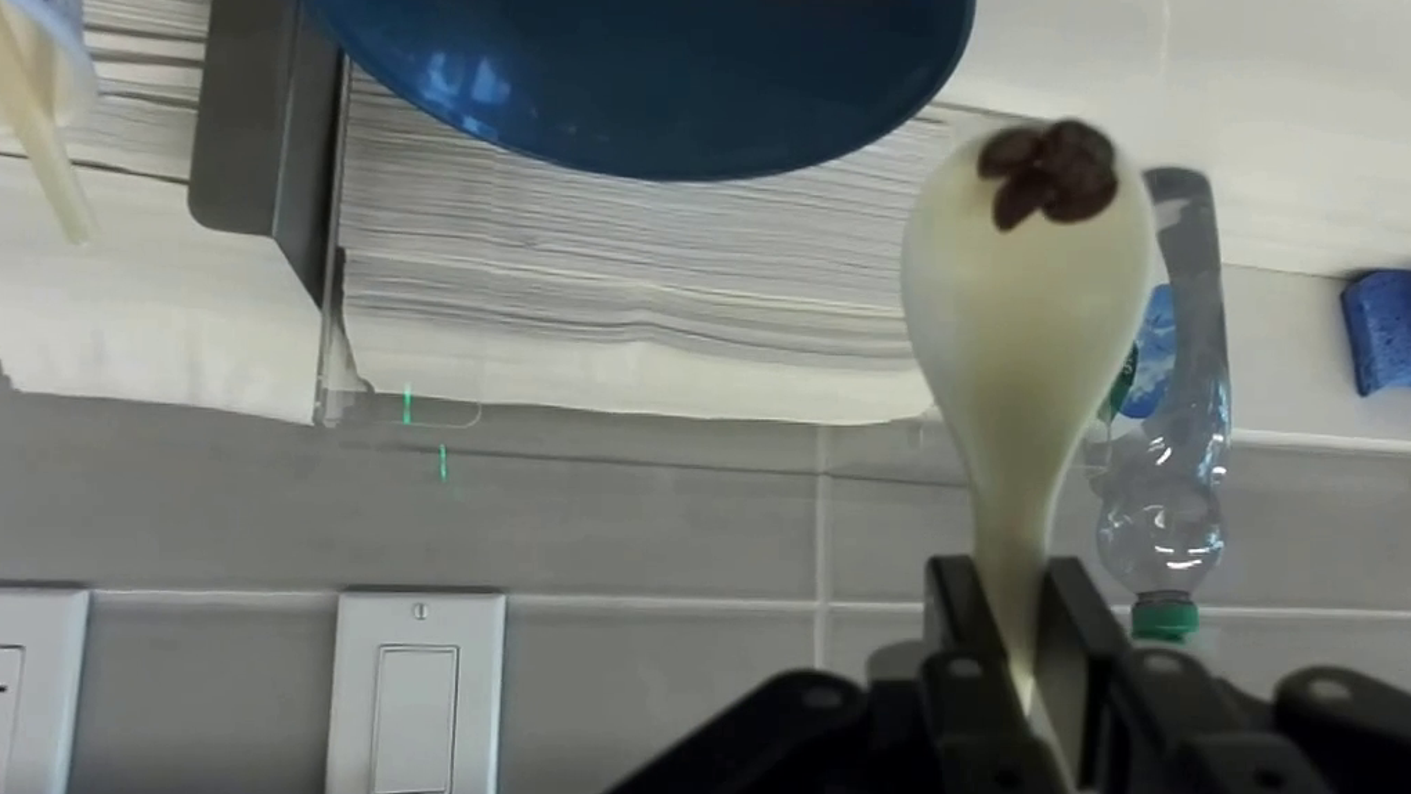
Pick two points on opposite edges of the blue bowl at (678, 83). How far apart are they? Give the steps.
True size ≈ 16.2 cm
Edges: (381, 82), (944, 82)
Size in the image = 944 − 381 = 563 px
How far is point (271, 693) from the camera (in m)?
0.426
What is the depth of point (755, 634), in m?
0.487
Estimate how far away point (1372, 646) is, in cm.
58.7
